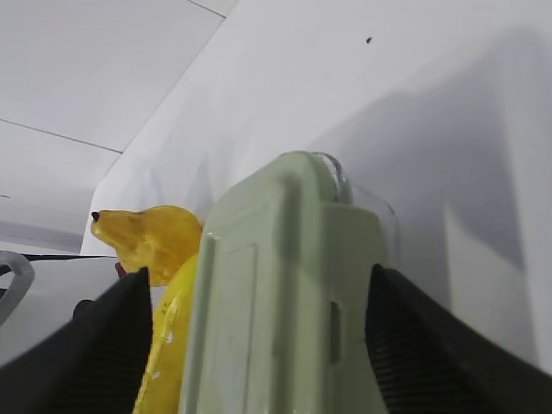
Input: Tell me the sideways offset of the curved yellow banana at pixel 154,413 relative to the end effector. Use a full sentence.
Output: Centering the tool tip on the curved yellow banana at pixel 154,413 calls for a sideways translation of 7.1 cm left.
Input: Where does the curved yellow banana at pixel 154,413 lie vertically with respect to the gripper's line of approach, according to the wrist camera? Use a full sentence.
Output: Measured in the wrist cam image, the curved yellow banana at pixel 154,413's vertical distance from the end effector's aim line is 19.5 cm down.
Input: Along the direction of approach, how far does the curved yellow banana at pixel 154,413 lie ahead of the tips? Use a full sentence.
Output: The forward distance from the fingertips along the gripper's axis to the curved yellow banana at pixel 154,413 is 13.1 cm.
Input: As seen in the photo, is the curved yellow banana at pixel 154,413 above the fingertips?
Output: No.
